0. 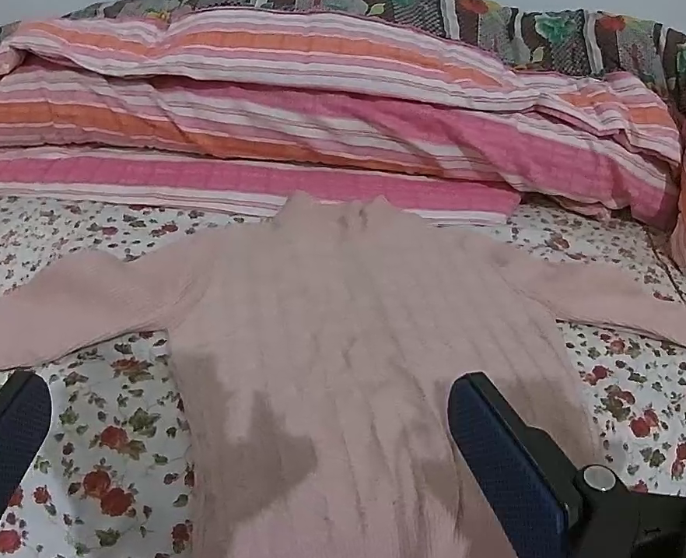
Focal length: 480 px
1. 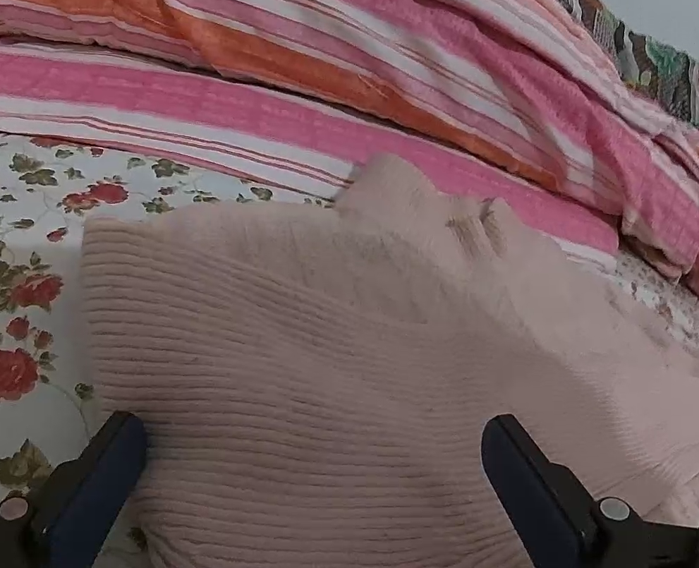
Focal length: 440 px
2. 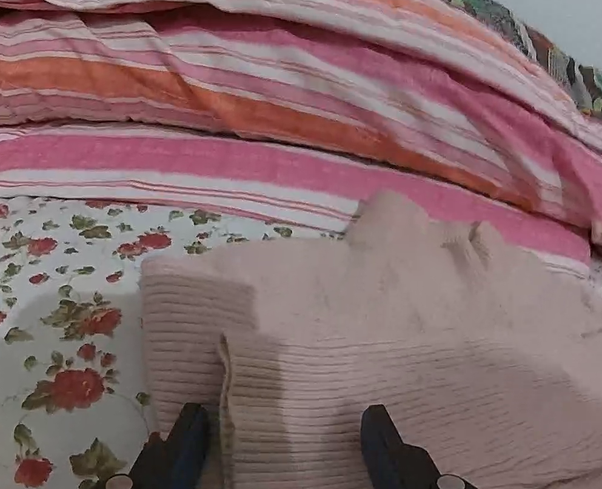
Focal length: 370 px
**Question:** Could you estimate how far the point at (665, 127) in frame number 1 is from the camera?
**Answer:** 15.3 in

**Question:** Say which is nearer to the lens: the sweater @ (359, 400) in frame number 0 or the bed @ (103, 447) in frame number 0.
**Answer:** The bed

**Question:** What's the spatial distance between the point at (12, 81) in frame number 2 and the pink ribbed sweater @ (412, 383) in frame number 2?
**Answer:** 16.3 in

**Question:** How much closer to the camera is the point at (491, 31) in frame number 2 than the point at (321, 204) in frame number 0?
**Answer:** 9.6 in

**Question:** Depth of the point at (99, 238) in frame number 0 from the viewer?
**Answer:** 19.5 in

